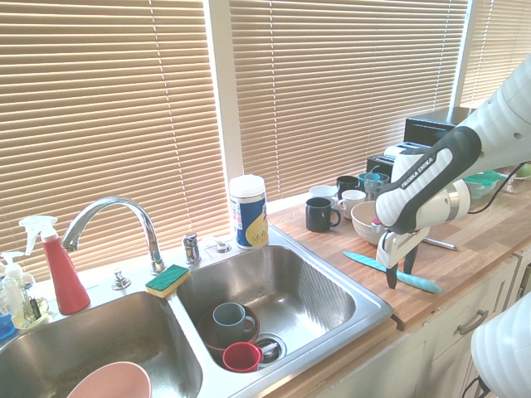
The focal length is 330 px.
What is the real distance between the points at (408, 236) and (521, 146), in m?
0.371
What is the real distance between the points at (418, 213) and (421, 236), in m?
0.266
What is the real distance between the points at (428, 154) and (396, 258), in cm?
30.7
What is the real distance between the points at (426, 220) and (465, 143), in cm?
18.4
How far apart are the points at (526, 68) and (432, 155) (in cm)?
15.6
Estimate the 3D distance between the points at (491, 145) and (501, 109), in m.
0.048
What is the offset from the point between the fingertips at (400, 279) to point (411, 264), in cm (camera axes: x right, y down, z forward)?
3.2, -3.8, 0.4
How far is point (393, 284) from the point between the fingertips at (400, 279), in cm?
5.4
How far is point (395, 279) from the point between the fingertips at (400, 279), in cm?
6.0
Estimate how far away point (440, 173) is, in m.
0.507
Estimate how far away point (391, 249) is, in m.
0.723
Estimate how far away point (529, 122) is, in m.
0.415
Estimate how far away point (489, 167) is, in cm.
47.7
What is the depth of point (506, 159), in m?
0.459
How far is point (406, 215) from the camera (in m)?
0.587
